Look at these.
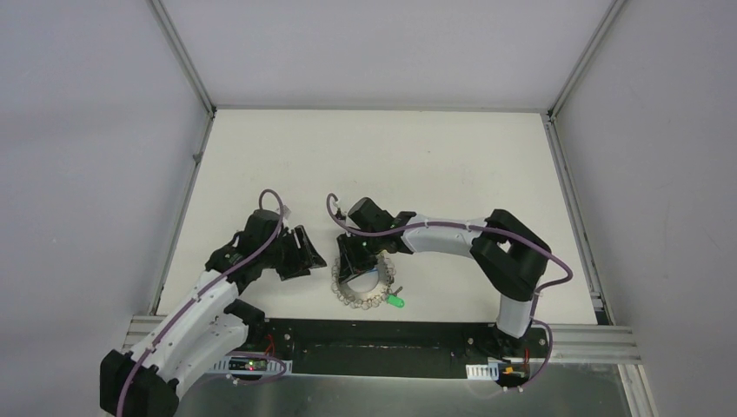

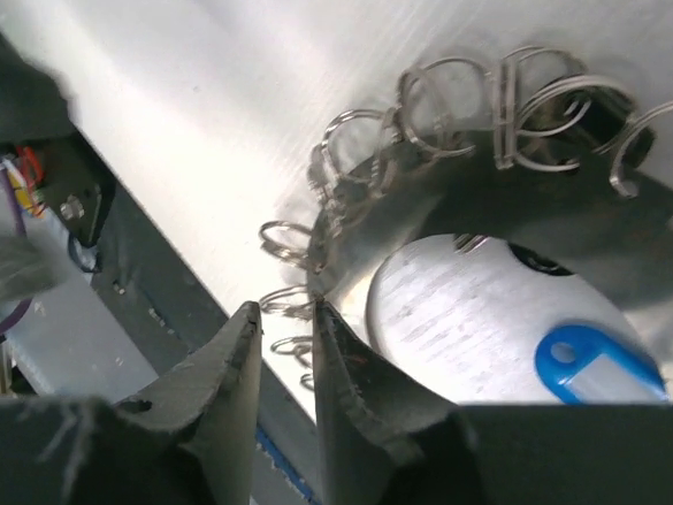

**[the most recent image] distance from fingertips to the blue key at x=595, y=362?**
3.3 in.

